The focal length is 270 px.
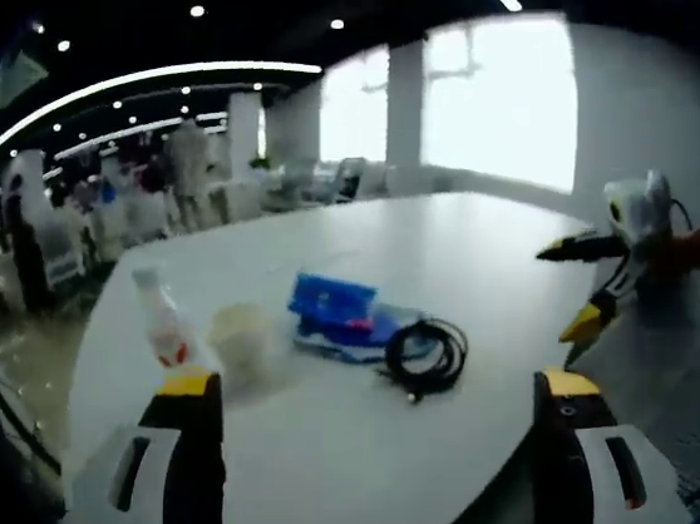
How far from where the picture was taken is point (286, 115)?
538.7cm

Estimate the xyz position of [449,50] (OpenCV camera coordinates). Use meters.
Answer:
(1.052, -2.402, 2.141)

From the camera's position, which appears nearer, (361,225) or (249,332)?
(249,332)

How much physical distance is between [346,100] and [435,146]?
1973 mm

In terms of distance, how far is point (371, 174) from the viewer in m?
2.638

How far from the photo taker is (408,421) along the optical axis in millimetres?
247

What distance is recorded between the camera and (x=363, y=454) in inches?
8.38

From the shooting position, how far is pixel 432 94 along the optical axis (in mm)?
2569

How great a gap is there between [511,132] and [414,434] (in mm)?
2660

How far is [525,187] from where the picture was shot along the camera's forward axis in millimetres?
1999

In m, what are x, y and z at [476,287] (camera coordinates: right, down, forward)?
(0.267, 0.055, 0.520)

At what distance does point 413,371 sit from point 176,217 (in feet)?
8.707

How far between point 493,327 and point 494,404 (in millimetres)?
167

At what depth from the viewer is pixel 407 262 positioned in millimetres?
654

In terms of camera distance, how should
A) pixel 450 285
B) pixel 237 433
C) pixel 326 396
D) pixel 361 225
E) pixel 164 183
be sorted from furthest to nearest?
pixel 164 183 > pixel 361 225 > pixel 450 285 > pixel 326 396 > pixel 237 433

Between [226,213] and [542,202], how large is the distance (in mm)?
3388

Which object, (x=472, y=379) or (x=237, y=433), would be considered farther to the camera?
(x=472, y=379)

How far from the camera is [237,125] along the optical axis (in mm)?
4860

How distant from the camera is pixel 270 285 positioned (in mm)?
557

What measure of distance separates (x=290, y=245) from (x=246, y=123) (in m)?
5.532

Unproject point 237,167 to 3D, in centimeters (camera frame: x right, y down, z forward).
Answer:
(-244.5, -201.7, 512.1)

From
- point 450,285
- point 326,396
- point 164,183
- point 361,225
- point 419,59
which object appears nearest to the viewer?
point 326,396

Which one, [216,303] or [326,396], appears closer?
[326,396]
